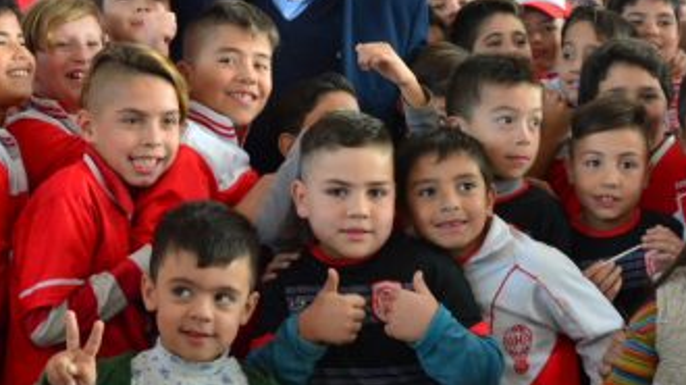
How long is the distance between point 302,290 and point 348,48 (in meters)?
0.89

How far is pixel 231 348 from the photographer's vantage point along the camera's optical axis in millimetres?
2163

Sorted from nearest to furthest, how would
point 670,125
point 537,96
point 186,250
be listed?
point 186,250 < point 537,96 < point 670,125

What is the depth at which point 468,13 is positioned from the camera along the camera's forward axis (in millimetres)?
3189

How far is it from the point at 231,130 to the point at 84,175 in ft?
1.48

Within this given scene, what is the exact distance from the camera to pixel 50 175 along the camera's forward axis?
2198 millimetres

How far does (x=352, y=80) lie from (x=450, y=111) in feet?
1.27

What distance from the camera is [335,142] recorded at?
6.60ft

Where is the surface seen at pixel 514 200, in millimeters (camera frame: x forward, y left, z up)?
(2315, -350, -17)

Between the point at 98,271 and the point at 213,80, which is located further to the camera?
the point at 213,80

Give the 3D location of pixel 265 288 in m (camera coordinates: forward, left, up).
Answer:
(2.05, 0.14, -0.17)

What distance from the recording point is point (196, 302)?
6.05 ft

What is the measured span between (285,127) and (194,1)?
0.57m

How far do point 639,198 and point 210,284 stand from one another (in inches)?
39.4

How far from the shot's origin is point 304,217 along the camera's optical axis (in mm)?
2085

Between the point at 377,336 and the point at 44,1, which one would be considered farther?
the point at 44,1

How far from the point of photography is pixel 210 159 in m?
2.32

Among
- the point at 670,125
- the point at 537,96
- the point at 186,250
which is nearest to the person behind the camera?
the point at 186,250

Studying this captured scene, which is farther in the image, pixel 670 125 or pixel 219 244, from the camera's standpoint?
pixel 670 125

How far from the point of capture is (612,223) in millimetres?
2357

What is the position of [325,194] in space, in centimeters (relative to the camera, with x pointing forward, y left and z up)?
(200, 3, 0)

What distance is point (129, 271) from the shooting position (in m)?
1.99

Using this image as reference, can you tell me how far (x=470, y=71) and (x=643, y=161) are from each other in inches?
15.8
